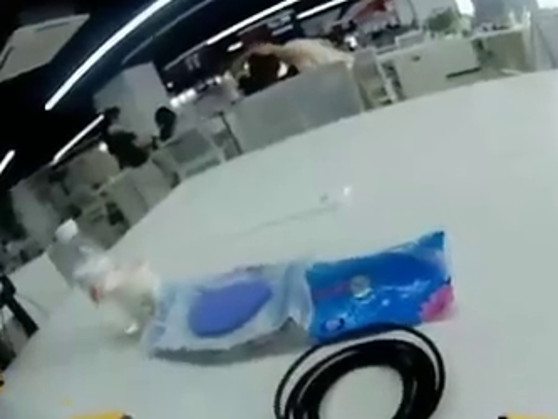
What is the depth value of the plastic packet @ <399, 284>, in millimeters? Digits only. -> 293
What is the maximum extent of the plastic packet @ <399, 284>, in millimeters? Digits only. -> 119
